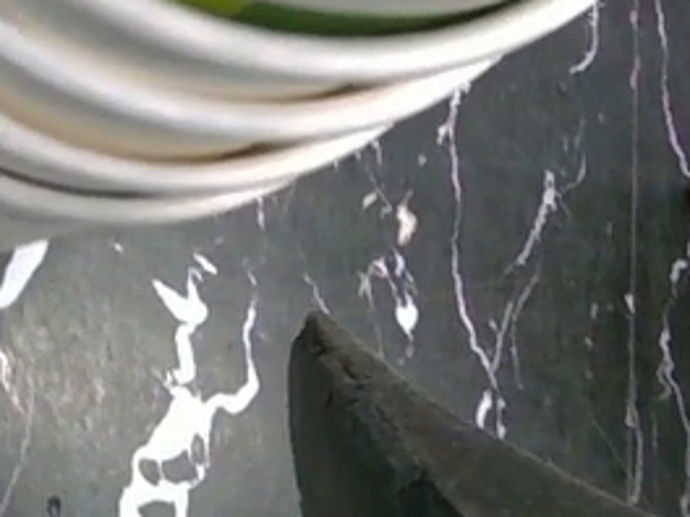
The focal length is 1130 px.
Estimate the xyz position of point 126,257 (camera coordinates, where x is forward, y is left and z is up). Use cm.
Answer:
(24.1, 4.7, 0.0)

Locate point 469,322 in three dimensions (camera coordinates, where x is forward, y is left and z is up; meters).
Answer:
(0.284, -0.028, -0.015)

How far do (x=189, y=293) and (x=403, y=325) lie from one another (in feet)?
0.180

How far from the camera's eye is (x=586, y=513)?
0.088 metres

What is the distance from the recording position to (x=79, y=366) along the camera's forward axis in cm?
23.1

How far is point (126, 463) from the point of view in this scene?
0.233 m

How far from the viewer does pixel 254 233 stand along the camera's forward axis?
258 millimetres

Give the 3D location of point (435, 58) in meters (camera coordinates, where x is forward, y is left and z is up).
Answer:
(0.087, -0.006, 0.015)

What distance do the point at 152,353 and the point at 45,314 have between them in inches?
0.99

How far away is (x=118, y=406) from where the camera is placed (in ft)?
0.769

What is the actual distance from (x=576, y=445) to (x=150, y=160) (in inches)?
8.30

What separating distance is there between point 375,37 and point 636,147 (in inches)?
9.87

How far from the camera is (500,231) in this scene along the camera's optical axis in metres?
0.294

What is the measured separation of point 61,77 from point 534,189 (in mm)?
228

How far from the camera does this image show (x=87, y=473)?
22.9 cm

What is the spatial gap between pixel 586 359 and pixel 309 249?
0.082 meters

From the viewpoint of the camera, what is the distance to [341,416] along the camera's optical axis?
10.7 centimetres

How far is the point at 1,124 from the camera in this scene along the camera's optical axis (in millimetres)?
98
